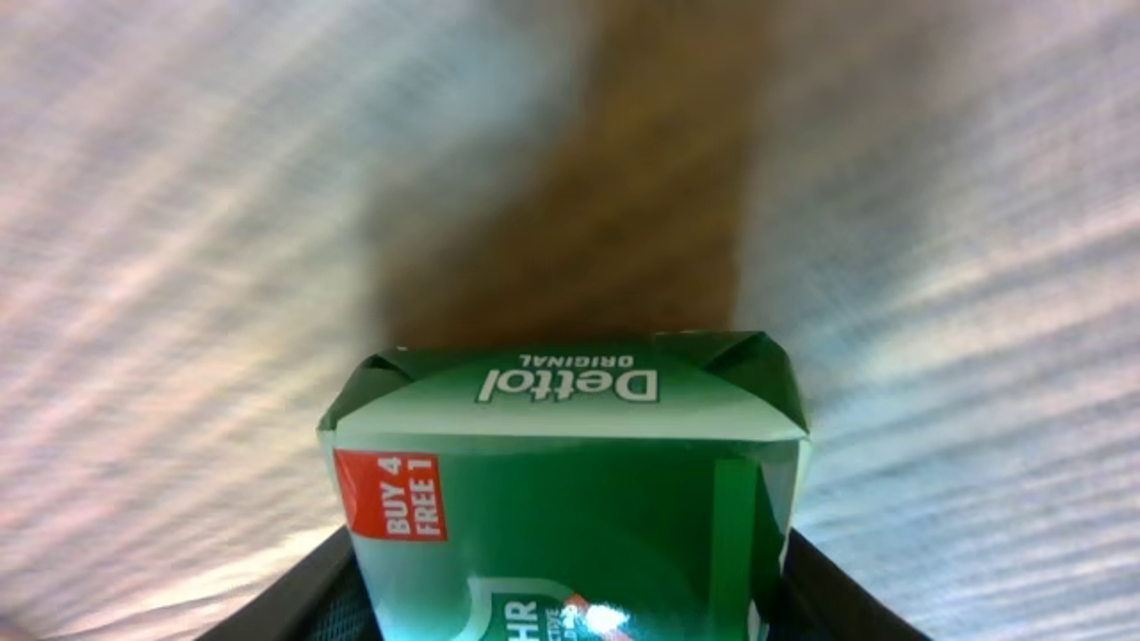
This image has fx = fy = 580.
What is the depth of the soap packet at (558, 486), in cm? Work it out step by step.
Actual span ≈ 5.0 cm
Endpoints: (339, 486), (797, 486)
Apparent span = 797 - 339 = 458 px
Distance from the camera = focal length * actual span / apparent span = 580 * 5.0 / 458 = 6.3 cm
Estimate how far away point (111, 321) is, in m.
0.093
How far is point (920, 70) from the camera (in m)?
0.066
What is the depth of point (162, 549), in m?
0.120
